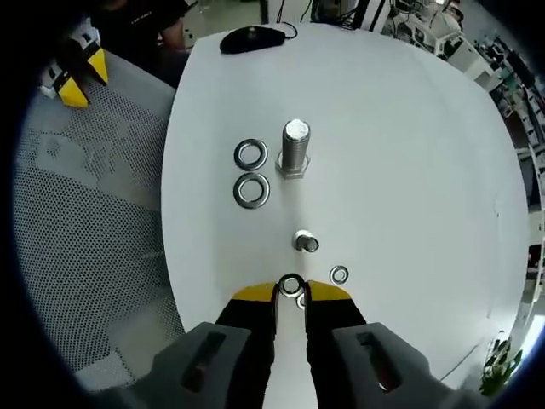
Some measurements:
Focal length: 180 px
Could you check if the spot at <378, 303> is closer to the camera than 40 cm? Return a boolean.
True

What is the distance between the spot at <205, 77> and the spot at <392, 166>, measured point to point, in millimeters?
292 mm.

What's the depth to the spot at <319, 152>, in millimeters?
182 mm.

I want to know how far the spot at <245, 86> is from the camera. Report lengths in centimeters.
20 cm.

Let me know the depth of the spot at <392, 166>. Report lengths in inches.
7 in.

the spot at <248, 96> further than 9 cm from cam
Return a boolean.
True

